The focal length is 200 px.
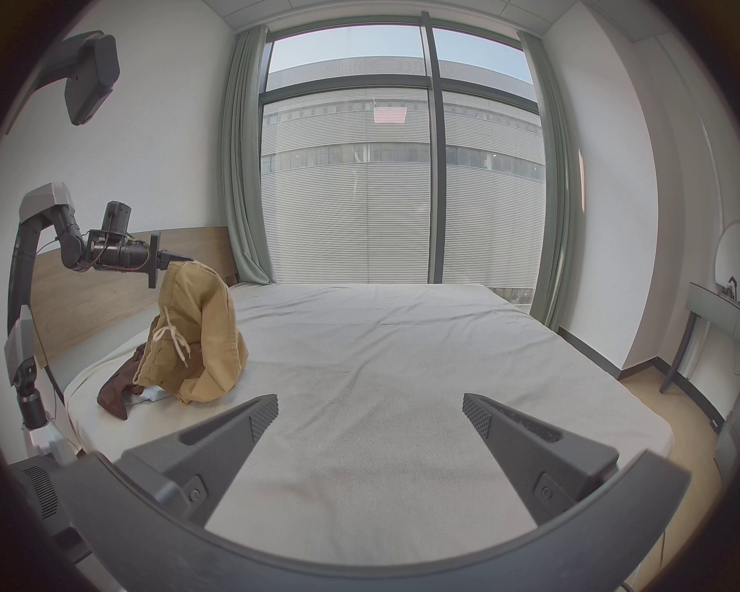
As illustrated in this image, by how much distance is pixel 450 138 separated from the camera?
116.7 centimetres

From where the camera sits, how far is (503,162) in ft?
3.865

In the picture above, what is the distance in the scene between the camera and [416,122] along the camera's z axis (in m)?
1.226

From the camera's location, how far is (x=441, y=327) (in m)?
0.772

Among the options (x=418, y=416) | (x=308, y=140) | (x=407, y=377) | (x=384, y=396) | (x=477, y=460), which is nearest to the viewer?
(x=477, y=460)

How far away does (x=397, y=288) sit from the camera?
1.324m

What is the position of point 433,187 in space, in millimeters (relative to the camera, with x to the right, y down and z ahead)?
(473, -800, 1325)

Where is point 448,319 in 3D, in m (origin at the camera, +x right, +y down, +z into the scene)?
(0.352, 0.101, 0.845)

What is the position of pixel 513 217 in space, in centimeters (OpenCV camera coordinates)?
(112.9, -61.8, 129.3)

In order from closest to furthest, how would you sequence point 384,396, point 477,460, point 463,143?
1. point 477,460
2. point 384,396
3. point 463,143

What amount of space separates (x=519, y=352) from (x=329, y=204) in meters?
1.504

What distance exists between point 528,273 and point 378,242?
129.8 centimetres

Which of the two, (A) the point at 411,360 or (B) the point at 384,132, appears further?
(B) the point at 384,132

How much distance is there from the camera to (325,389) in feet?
1.511

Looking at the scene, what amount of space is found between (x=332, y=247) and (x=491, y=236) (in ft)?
4.098

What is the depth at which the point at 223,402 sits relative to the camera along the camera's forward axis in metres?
0.385

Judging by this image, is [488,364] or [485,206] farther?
[485,206]

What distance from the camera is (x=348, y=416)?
0.384 meters

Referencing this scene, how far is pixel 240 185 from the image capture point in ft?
4.001

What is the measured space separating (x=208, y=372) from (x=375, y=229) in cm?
138.4

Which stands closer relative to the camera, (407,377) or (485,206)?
(407,377)

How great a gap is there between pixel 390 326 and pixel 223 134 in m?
1.861

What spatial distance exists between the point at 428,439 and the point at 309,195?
1.643 meters
